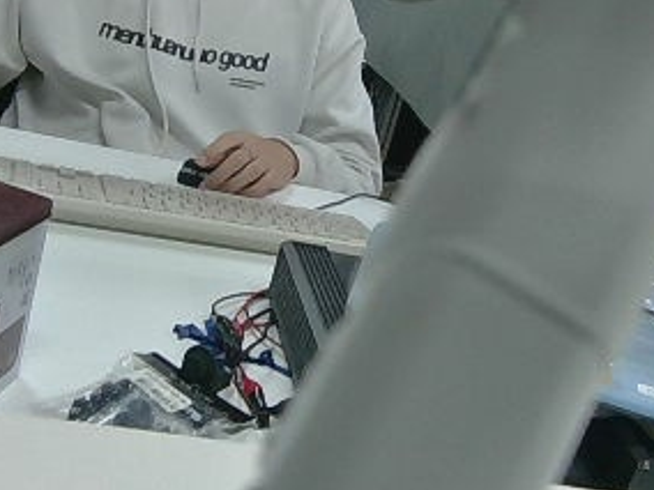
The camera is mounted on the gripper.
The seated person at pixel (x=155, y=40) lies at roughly 138.4 centimeters from the camera.
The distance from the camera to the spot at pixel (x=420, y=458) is 8.7 centimeters.
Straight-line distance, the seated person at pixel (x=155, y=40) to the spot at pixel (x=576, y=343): 135.1 centimeters.
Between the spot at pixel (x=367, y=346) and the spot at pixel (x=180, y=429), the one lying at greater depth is the spot at pixel (x=180, y=429).
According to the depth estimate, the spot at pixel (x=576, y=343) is 8.5 centimeters from the camera.
